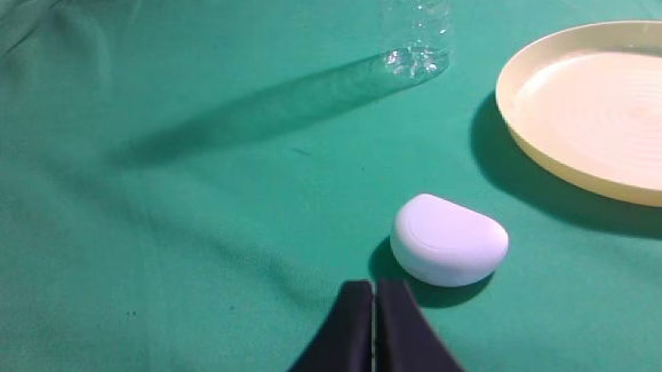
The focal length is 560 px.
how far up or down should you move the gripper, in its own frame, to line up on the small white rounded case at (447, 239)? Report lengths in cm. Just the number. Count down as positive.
5.4
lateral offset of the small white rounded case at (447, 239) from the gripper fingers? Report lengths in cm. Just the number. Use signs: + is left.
-3.6
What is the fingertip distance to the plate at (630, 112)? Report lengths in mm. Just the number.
301
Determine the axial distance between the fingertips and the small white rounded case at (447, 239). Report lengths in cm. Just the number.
14.1
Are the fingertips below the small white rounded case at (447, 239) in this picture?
yes
